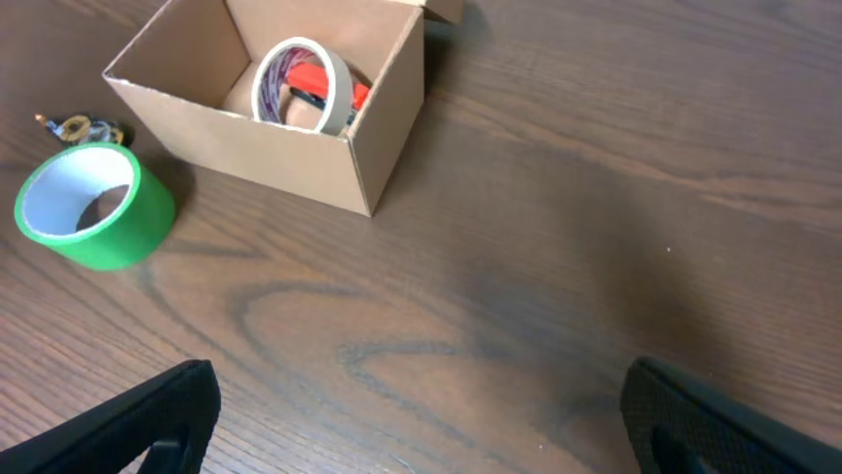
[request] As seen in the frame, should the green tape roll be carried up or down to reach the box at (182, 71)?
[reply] up
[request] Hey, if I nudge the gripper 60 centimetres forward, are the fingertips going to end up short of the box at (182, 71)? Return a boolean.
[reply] false
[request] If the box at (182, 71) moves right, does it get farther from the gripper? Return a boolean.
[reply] false
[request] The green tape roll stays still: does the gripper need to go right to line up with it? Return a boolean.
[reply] false
